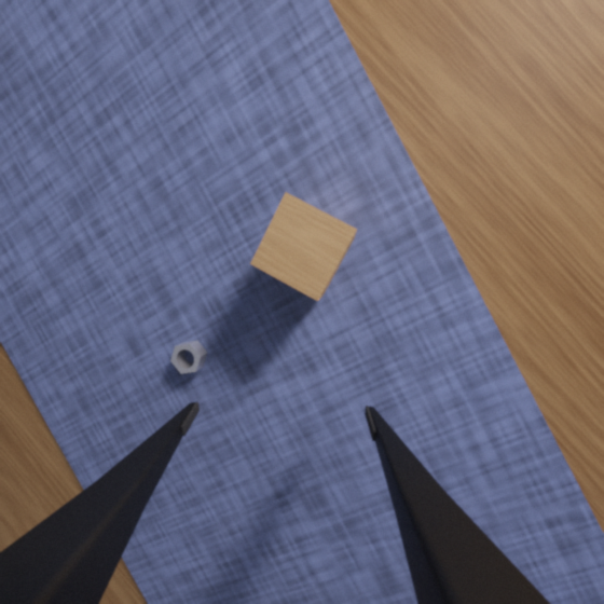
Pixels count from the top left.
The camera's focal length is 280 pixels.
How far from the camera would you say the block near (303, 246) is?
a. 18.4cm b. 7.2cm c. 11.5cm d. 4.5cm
c
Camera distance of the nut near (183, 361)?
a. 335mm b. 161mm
b
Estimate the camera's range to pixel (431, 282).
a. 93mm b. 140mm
b
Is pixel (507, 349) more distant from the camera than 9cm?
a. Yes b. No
a
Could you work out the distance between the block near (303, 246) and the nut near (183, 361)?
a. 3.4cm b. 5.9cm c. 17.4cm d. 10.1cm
d
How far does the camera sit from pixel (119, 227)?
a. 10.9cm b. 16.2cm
b
